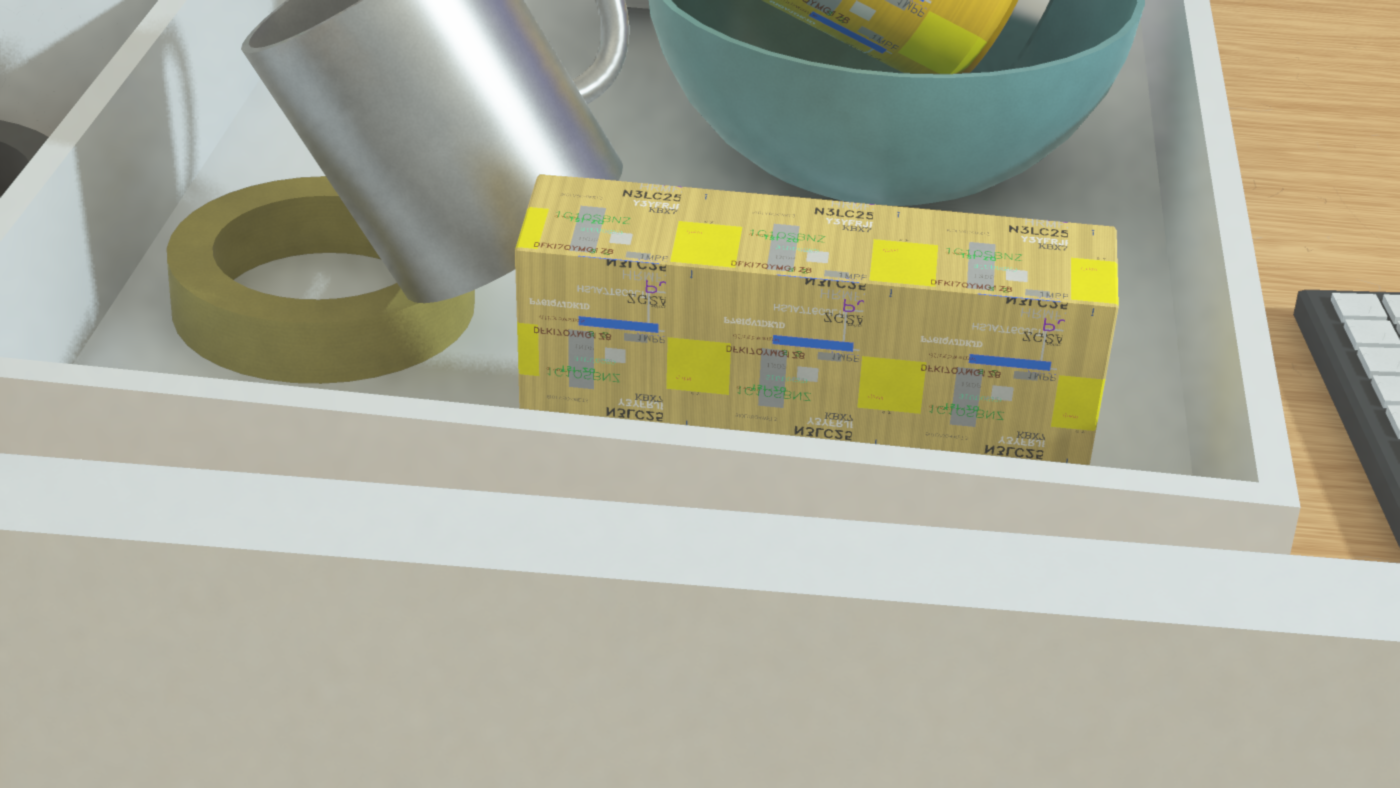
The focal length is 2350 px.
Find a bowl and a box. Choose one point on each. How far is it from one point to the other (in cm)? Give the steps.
Bowl: at (887, 112), depth ≈ 85.0 cm
Box: at (815, 318), depth ≈ 70.2 cm
Difference in the image plane ≈ 8.6 cm
Depth difference = 85.0 - 70.2 = 14.8 cm
Total distance = √(difference in the image plane² + depth difference²) = √(8.6² + 14.8²) = 17.1 cm
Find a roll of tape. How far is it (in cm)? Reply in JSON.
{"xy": [294, 325], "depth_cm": 78.8}
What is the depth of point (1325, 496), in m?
0.775
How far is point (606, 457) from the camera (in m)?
0.653
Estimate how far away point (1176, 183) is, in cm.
89.9
